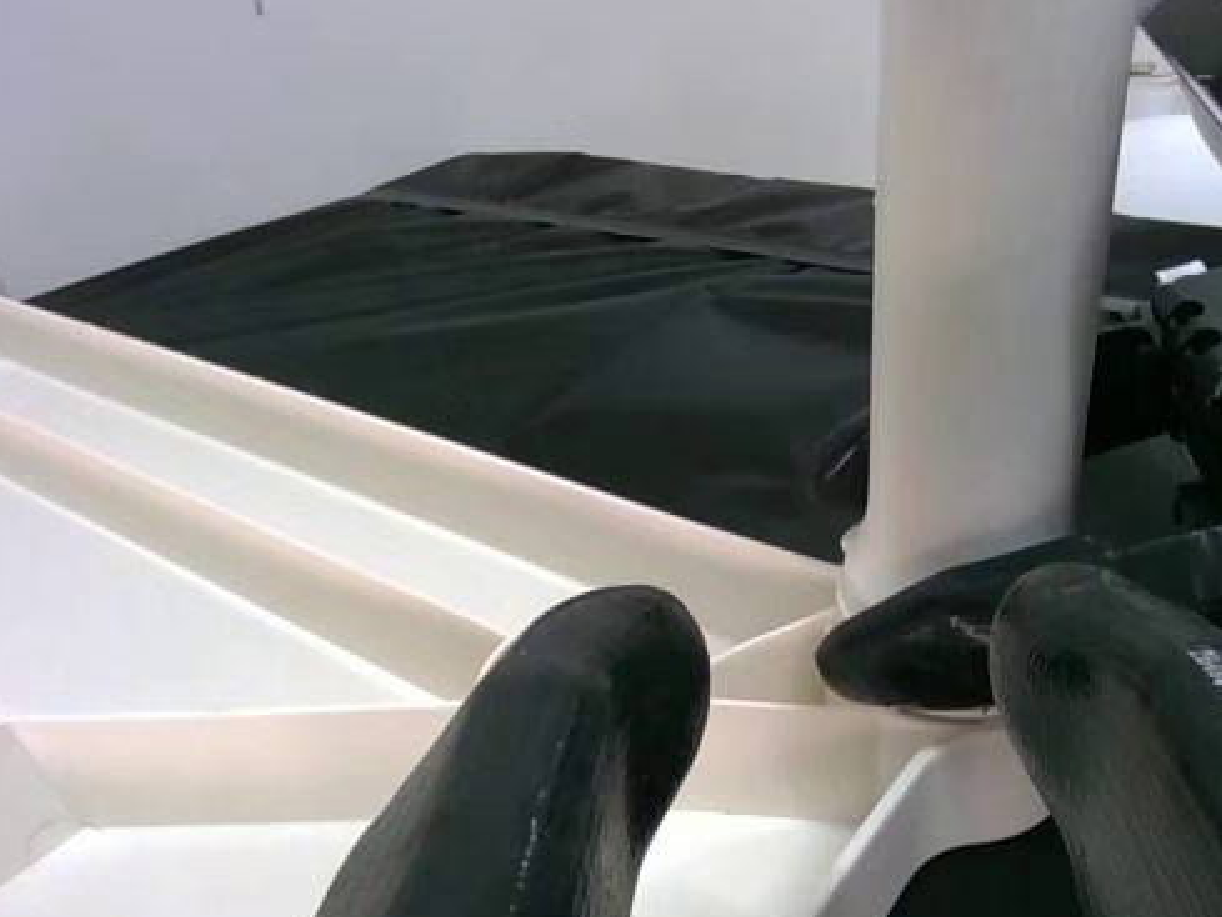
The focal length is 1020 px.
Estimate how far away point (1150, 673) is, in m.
0.073
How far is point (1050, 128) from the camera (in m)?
0.129
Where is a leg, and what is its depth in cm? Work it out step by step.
Position in the image: (985, 256)
Edges: (874, 276), (1098, 291)
Apparent size = sqrt((1098 - 874)^2 + (291 - 276)^2) = 225 px
Actual size ≈ 3.2 cm
Depth = focal length * actual size / apparent size = 1020 * 3.2 / 225 = 14.5 cm
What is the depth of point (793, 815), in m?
0.181
